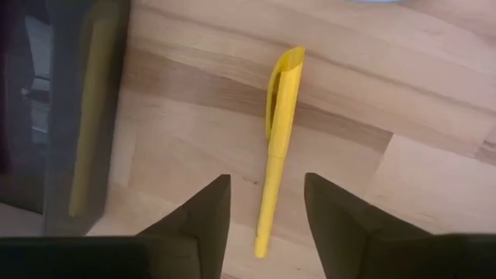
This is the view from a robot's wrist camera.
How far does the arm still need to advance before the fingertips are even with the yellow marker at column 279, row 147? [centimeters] Still 4.5 centimeters.
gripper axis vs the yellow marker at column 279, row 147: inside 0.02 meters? Yes.
